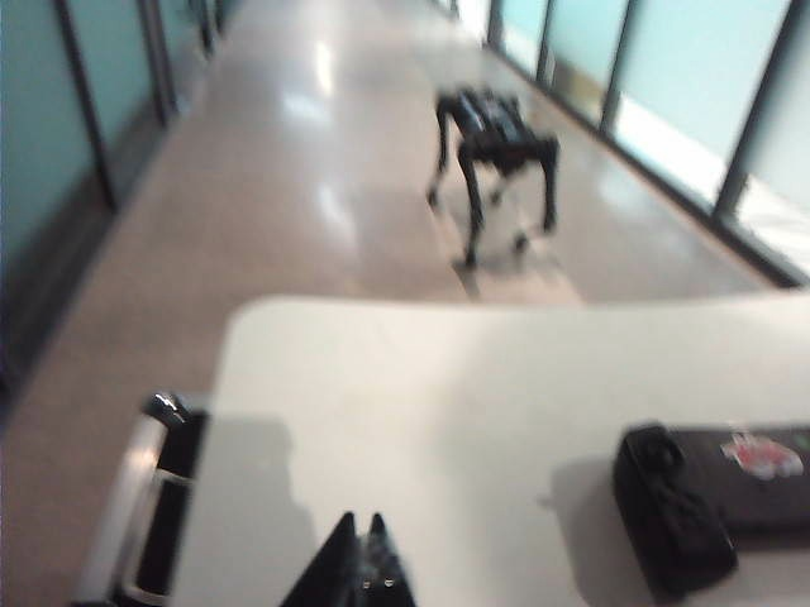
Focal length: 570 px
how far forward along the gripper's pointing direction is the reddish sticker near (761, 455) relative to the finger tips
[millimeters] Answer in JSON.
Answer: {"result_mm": 233}
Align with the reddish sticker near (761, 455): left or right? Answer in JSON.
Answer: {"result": "right"}
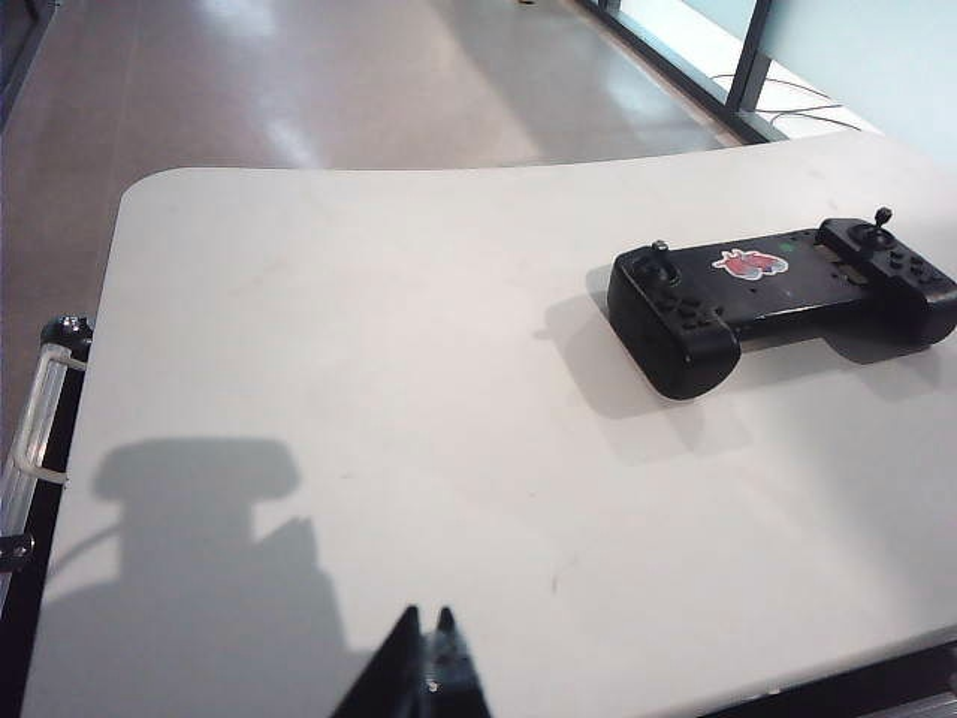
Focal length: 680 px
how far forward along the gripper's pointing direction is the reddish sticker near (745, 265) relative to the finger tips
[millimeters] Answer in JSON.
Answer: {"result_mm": 366}
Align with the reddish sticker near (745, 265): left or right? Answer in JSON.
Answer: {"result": "right"}
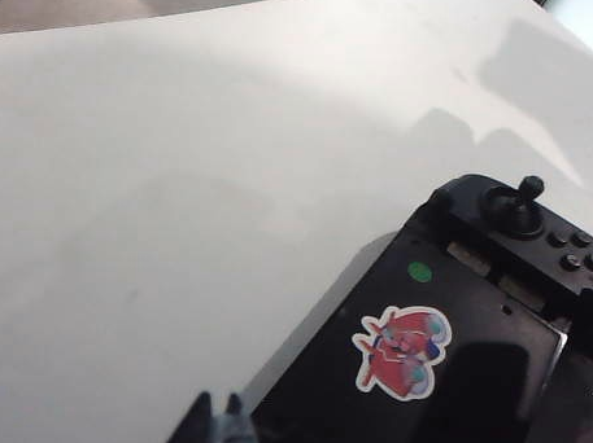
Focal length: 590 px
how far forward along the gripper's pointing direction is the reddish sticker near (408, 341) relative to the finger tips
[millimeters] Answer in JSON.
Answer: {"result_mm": 109}
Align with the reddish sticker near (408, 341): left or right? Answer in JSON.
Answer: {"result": "right"}
